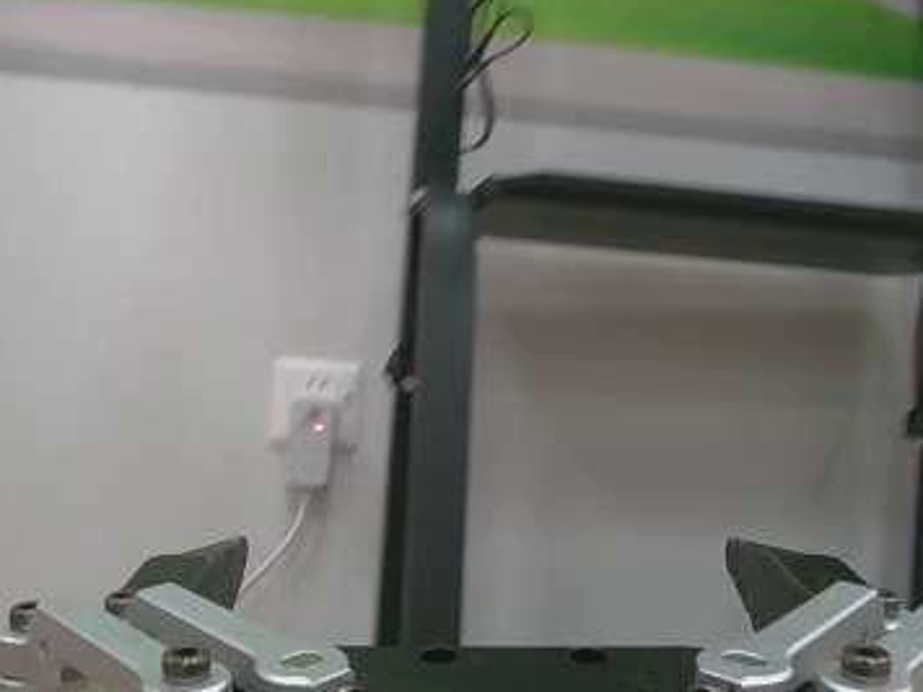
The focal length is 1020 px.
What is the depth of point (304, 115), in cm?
99.4
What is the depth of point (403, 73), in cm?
100.6
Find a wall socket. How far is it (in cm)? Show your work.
Location: (322, 382)
Opposite edges: (270, 404), (359, 404)
Apparent size = 359 - 270 = 89 px
Physical size ~ 8.5 cm
Distance from the camera = focal length * physical size / apparent size = 1020 * 8.5 / 89 = 97.4 cm
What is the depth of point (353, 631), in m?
0.990
